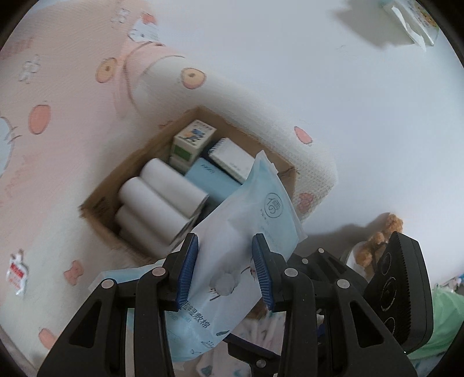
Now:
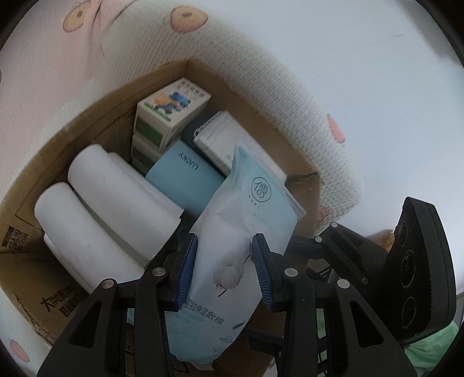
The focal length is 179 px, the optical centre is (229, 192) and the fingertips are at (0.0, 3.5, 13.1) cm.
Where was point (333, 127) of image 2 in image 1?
[300, 134]
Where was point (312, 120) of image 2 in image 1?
[282, 132]
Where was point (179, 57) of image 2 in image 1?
[192, 106]
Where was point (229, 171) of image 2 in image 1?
[239, 176]
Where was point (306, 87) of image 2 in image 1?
[278, 112]
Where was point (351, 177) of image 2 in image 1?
[320, 166]
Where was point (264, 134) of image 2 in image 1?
[252, 148]
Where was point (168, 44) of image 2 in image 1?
[183, 97]
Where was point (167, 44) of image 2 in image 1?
[182, 97]
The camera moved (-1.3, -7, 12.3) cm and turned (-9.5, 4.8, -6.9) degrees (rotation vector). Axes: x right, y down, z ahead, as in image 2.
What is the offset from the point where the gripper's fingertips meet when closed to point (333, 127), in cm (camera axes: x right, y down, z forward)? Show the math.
Match in image 1: (300, 134)
Lens distortion: too large to triangulate
Depth by eye ≈ 22.2 cm
Right of the camera ≈ 15.6 cm
Down from the camera ≈ -9.7 cm
From the fingertips = (right, down, depth) − fingertips = (15.6, -9.7, 22.2) − (0.0, 3.5, 13.1) = (15.6, -13.2, 9.1) cm
Between the fingers? no
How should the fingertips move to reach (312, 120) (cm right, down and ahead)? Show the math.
Match in image 1: (282, 132)
Lens distortion: too large to triangulate
Depth by eye ≈ 21.0 cm
Right of the camera ≈ 11.3 cm
Down from the camera ≈ -9.8 cm
From the fingertips = (right, down, depth) − fingertips = (11.3, -9.8, 21.0) − (0.0, 3.5, 13.1) = (11.3, -13.3, 7.9) cm
Between the fingers? no
